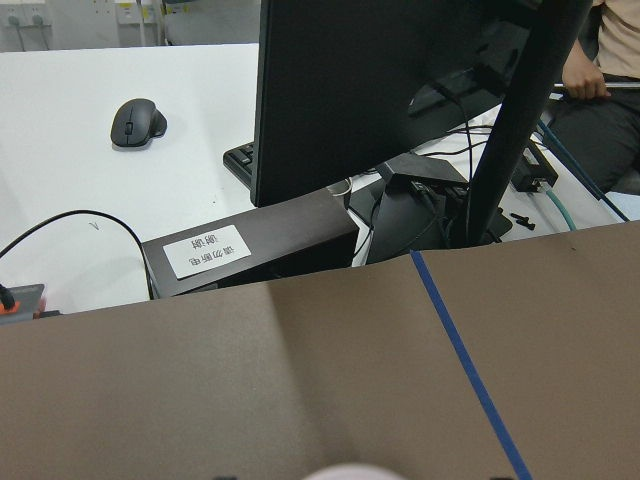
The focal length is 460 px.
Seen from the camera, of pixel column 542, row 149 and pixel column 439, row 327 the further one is pixel column 542, row 149.
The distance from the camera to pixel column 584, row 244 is 49 cm.
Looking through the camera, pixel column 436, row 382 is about 37 cm away.
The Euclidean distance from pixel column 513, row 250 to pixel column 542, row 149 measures 40 cm.
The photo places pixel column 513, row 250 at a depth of 48 cm.
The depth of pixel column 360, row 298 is 42 cm.
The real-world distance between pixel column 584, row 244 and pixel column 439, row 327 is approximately 21 cm.
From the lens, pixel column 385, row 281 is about 44 cm away.
